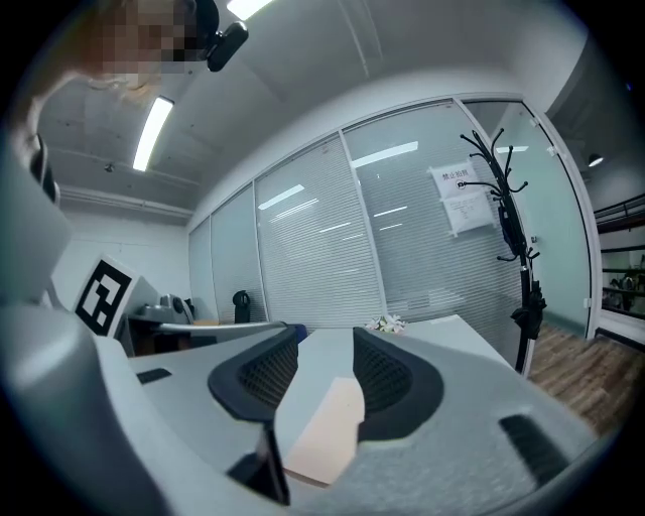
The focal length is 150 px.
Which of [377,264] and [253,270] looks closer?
[377,264]

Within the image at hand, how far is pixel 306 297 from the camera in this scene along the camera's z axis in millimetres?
1200

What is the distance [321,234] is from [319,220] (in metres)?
0.12

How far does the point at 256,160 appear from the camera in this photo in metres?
1.62

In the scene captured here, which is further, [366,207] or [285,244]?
[285,244]

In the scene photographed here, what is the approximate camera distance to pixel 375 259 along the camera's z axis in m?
0.97

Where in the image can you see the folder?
[329, 431]

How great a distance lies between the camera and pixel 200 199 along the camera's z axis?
7.822 ft

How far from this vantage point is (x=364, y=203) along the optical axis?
103.2cm

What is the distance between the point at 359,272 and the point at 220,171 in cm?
268.7

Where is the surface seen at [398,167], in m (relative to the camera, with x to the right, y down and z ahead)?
(0.528, -0.612, 0.935)

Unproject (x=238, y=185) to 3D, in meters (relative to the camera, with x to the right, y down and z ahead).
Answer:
(-1.128, -0.890, 1.743)

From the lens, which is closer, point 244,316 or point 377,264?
point 377,264

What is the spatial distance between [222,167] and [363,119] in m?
2.29

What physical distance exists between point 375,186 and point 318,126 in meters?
0.92

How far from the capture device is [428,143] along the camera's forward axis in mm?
827

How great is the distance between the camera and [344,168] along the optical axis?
1121 millimetres

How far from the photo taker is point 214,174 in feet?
7.12
